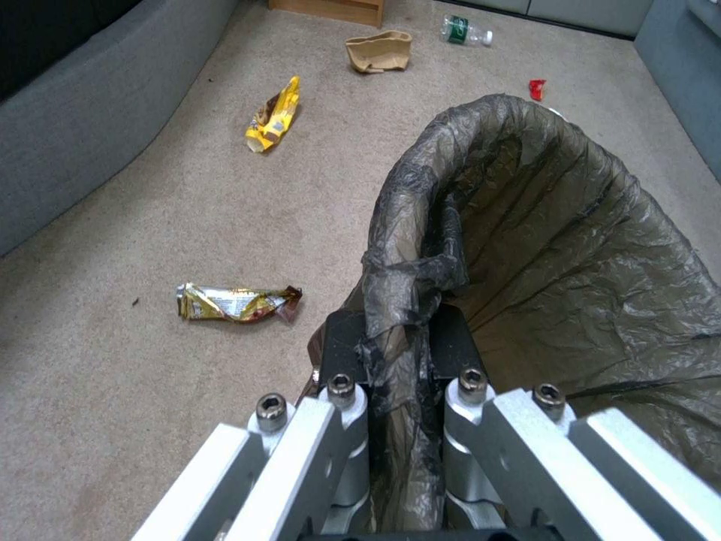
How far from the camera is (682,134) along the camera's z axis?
1.027m

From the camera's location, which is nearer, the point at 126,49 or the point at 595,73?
the point at 126,49

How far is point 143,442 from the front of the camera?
0.463 meters

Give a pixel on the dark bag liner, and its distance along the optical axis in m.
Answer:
(526, 226), 0.202 m

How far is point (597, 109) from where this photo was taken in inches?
41.52

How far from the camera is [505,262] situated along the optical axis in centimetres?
21.5

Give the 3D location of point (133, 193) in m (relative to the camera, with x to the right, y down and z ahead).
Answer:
(-0.430, -0.113, 0.690)

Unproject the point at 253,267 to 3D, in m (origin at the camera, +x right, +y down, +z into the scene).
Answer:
(-0.183, -0.006, 0.630)

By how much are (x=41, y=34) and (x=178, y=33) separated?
305mm

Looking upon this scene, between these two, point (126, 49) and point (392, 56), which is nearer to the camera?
point (126, 49)

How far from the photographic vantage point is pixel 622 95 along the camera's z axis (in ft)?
3.654

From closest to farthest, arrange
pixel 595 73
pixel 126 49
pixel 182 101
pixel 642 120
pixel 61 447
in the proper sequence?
pixel 61 447 < pixel 126 49 < pixel 182 101 < pixel 642 120 < pixel 595 73

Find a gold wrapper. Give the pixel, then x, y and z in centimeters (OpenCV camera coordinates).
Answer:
[236,302], at (-18.9, 3.4, 56.3)

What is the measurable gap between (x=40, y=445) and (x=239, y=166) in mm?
479

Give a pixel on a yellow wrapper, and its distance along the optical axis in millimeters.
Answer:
(274, 117), 834 millimeters

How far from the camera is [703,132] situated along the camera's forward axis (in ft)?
3.184

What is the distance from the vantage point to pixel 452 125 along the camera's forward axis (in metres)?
0.159

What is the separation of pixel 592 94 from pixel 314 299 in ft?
3.365

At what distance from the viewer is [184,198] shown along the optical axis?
0.698 metres

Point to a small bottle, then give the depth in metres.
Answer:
(466,31), 1.177 metres
